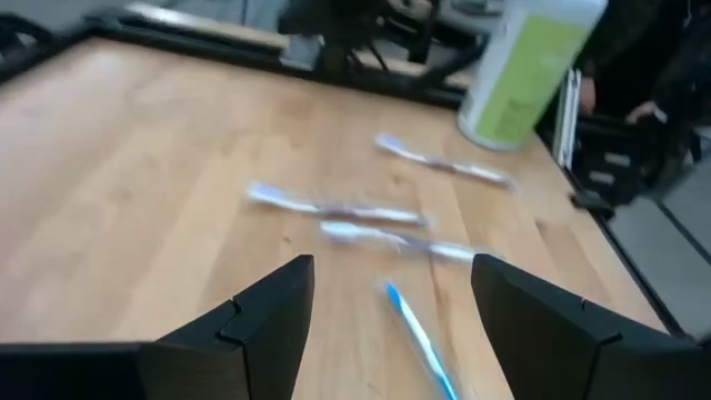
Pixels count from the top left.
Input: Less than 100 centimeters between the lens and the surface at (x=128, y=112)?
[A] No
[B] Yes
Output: B
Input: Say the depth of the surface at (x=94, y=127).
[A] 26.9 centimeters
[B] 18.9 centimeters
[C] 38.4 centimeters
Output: C
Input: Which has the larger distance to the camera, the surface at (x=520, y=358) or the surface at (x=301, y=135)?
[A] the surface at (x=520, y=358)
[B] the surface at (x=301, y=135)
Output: B
